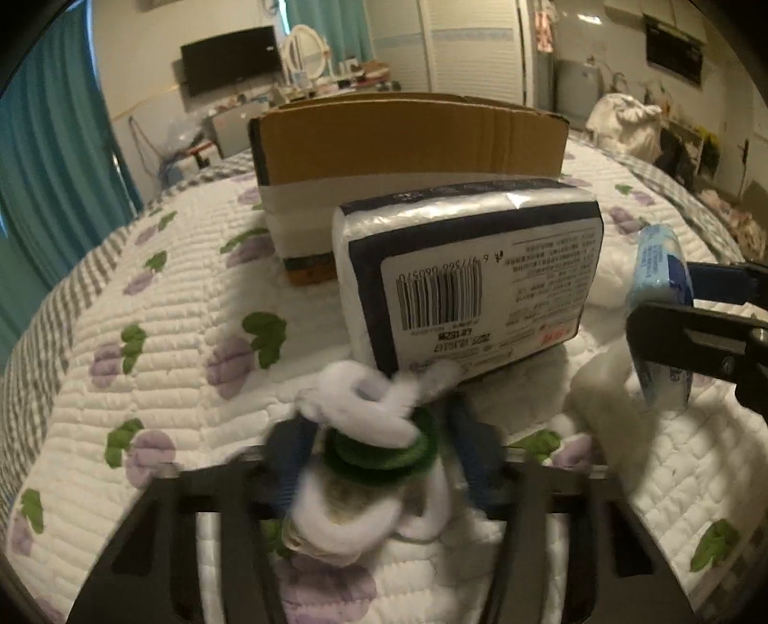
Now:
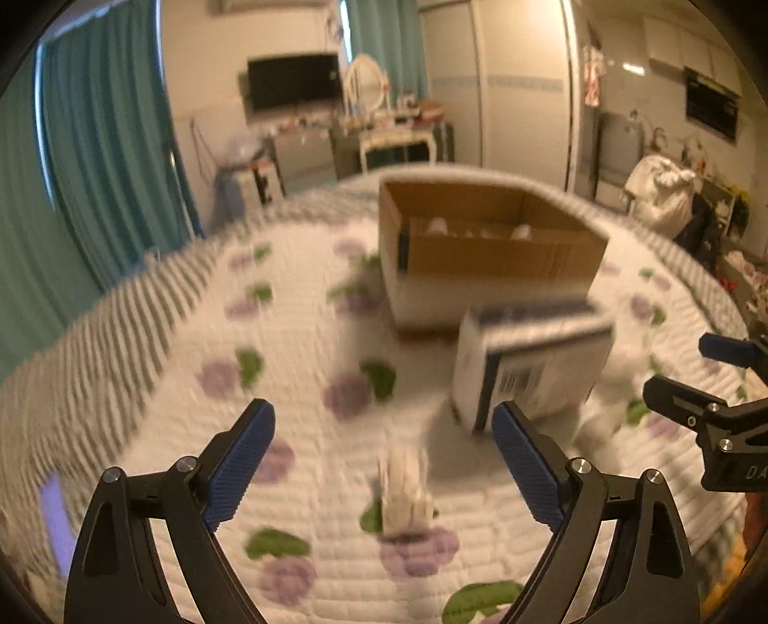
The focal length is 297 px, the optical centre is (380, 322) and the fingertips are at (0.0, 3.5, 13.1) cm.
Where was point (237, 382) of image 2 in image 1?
[121, 366]
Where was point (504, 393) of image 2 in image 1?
[416, 330]
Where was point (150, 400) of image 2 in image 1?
[56, 401]
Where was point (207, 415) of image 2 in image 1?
[95, 409]
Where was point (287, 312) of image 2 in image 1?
[177, 276]
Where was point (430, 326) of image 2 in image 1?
[322, 255]
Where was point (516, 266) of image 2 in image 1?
[435, 155]
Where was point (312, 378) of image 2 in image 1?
[194, 347]
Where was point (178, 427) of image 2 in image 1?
[72, 426]
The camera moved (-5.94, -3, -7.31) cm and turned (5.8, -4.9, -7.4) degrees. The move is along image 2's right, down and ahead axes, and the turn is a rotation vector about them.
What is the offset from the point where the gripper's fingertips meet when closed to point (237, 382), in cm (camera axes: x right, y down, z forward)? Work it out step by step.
Same point in image 1: (121, 366)
Lens distortion: too large to triangulate
Depth by eye ≈ 25.3 cm
Right of the camera ≈ -13.4 cm
Down from the camera ≈ 5.6 cm
From the fingertips = (right, down, depth) − fingertips = (-13.4, 5.6, 25.3) − (0.0, 3.5, 13.1) = (-13.4, 2.1, 12.2) cm
Between the fingers? no
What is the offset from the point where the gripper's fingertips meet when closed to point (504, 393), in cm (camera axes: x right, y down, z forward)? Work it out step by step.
Same point in image 1: (416, 330)
Lens distortion: too large to triangulate
Depth by eye ≈ 17.4 cm
Right of the camera ≈ 7.9 cm
Down from the camera ≈ 4.5 cm
From the fingertips = (right, down, depth) − fingertips = (7.9, 4.5, 17.4) − (0.0, 3.5, 13.1) = (7.9, 1.0, 4.3) cm
Between the fingers? no
